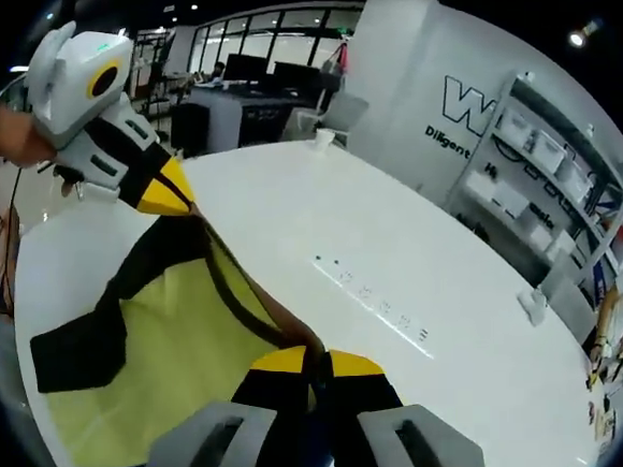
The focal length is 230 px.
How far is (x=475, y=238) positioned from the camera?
26.46 inches

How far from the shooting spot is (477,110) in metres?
1.56

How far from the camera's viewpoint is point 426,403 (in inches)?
8.79

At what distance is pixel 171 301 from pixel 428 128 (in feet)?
8.31

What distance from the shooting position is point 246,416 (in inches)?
1.95

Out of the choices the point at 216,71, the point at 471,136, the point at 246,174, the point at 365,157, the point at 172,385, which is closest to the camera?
the point at 172,385

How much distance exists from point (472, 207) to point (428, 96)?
1.24 meters

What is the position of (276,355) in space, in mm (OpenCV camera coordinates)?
(-16, 55, 91)

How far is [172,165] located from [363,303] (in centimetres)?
32.0

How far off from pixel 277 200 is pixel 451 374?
1.603ft

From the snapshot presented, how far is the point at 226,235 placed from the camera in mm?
380

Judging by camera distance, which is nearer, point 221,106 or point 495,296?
point 495,296

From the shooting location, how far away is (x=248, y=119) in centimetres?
189.1

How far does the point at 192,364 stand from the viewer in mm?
193

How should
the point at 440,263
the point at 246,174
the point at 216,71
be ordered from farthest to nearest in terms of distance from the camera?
the point at 216,71 > the point at 246,174 > the point at 440,263

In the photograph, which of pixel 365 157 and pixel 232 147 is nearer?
pixel 232 147

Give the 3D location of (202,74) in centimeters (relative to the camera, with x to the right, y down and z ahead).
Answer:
(-238.3, -352.2, 366.1)

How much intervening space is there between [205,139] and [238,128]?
59.4 centimetres

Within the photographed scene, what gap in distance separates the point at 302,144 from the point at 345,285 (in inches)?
26.44

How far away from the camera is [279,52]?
307.6cm

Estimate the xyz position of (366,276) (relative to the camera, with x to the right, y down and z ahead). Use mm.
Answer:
(99, 76, 392)

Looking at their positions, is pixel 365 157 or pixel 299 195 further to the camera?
pixel 365 157

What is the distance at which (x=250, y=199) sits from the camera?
0.48m
